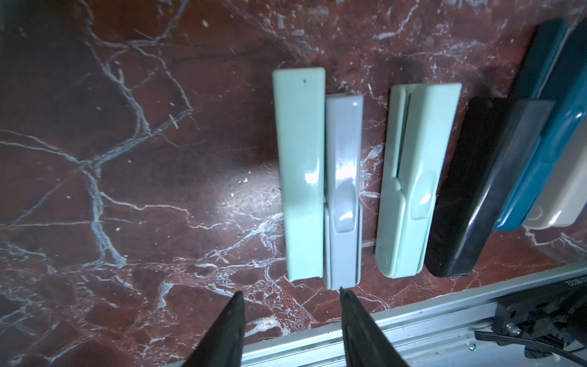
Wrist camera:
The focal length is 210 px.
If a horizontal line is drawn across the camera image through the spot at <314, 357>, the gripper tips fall above it.
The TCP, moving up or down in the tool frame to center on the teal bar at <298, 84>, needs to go 82 millimetres up.
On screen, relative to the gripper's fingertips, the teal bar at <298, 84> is higher.
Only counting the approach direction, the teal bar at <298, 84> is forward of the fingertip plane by 53 millimetres.
